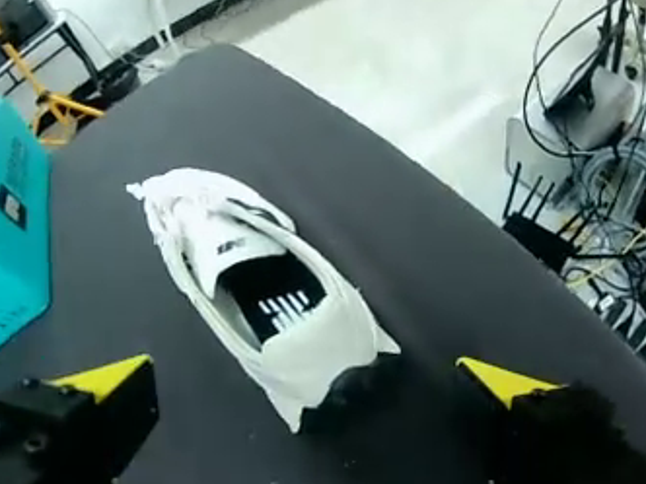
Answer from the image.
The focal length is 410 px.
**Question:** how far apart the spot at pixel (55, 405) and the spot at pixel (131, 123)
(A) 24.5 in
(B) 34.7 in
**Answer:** A

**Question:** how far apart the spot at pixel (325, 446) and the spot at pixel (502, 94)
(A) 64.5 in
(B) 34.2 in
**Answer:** A

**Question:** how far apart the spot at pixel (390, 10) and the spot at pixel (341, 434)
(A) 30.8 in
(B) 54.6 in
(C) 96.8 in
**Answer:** C

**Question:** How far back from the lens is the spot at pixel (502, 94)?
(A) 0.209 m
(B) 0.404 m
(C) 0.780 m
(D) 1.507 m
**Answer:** D

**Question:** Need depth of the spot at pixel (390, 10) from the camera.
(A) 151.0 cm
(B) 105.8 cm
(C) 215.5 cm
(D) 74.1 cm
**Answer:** C

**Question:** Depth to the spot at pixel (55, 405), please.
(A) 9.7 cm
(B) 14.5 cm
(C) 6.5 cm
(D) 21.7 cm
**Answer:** C

